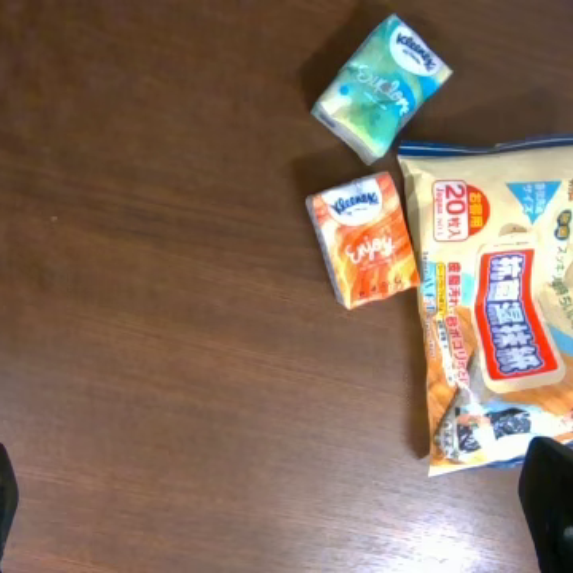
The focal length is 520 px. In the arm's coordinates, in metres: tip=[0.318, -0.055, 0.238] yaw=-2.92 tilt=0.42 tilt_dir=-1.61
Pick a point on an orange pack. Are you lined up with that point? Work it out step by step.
Orange pack: pixel (357, 215)
Where the gripper would land: (229, 317)
Gap right in the picture ≈ 0.076 m
Gap up in the picture ≈ 0.065 m
Picture right, in the arm's axes = (cos(yaw), sin(yaw)) = (cos(-2.92), sin(-2.92)) = (-0.976, -0.220)
Picture up, in the arm's axes = (-sin(yaw), cos(yaw)) = (0.220, -0.976)
Move = gap right × picture right + gap up × picture up = 0.076 × (-0.976, -0.220) + 0.065 × (0.220, -0.976) = (-0.060, -0.080) m
New position = tip + move = (0.318, -0.055) + (-0.060, -0.080) = (0.258, -0.135) m
Length of the move = √((-0.060)² + (-0.080)²) = 0.100 m
Lined up (within 0.02 m)? 0.100 ≥ 0.02, so no
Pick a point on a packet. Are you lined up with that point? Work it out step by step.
Packet: pixel (505, 201)
Where the gripper would land: (229, 317)
Gap right in the picture ≈ 0.170 m
Gap up in the picture ≈ 0.076 m
Picture right, in the arm's axes = (cos(yaw), sin(yaw)) = (cos(-2.92), sin(-2.92)) = (-0.976, -0.220)
Picture up, in the arm's axes = (-sin(yaw), cos(yaw)) = (0.220, -0.976)
Move = gap right × picture right + gap up × picture up = 0.170 × (-0.976, -0.220) + 0.076 × (0.220, -0.976) = (-0.149, -0.112) m
New position = tip + move = (0.318, -0.055) + (-0.149, -0.112) = (0.169, -0.167) m
Length of the move = √((-0.149)² + (-0.112)²) = 0.186 m
Lined up (within 0.02 m)? 0.186 ≥ 0.02, so no
